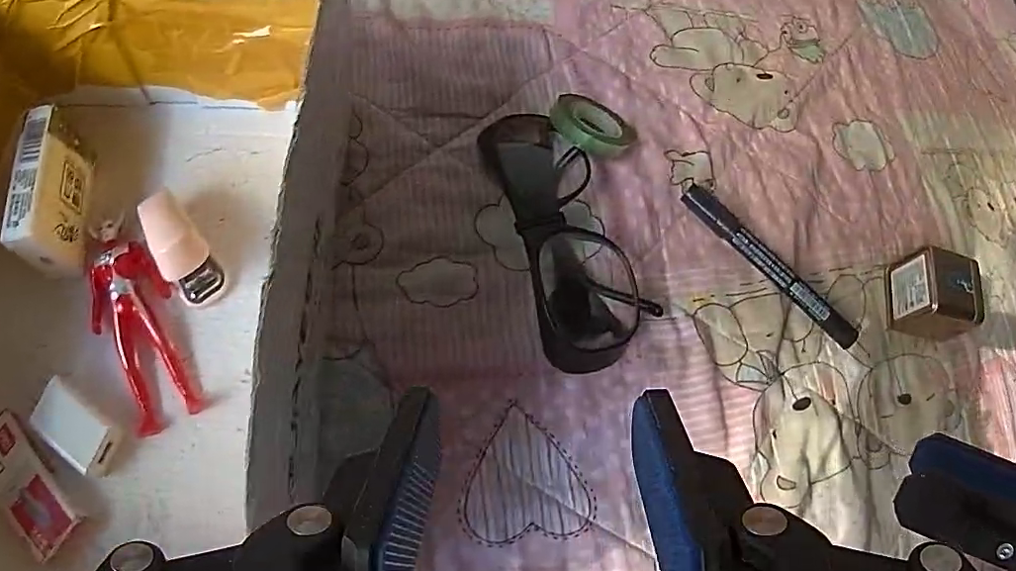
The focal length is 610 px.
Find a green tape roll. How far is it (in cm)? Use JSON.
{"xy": [594, 124], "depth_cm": 33.6}
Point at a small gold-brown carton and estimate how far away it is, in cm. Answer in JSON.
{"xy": [934, 290], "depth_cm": 30.9}
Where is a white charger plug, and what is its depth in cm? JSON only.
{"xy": [74, 425], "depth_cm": 21.2}
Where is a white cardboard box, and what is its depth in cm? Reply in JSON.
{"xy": [283, 269], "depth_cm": 17.1}
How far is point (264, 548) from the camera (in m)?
0.069
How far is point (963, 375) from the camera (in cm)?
34.1
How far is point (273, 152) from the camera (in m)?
0.307
